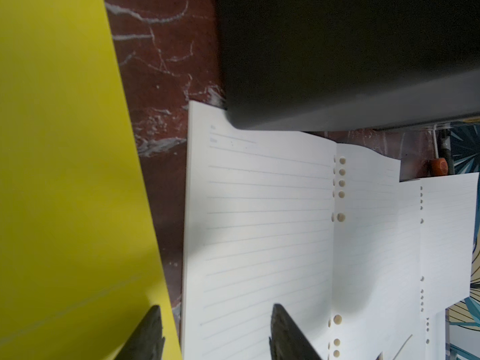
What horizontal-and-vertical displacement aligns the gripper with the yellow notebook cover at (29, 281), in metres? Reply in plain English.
0.066 m to the left and 0.024 m up, then it's aligned.
